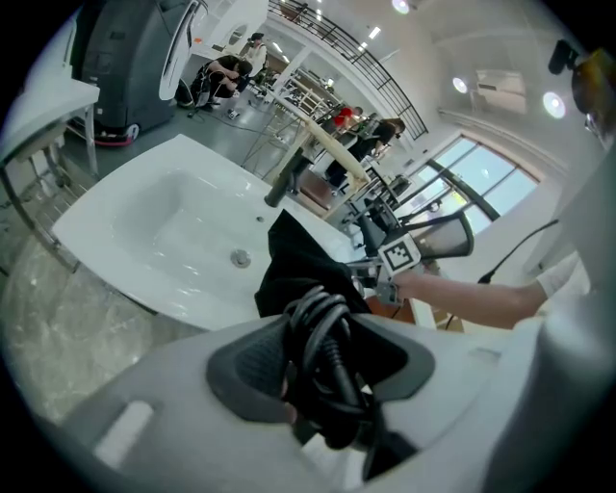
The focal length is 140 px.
I want to know how far the point at [409, 248] is from the camera. Approx. 28.5 cm.
Quick one: depth of the point at [417, 207]? Approx. 437.7 cm.
Of the point at [263, 136] and the point at [363, 328], which has the smaller depth? The point at [363, 328].
please estimate depth for the point at [400, 143] Approx. 490.3 cm.
How far away from the viewer does the point at [330, 329] sit? Approx. 9.6 cm.
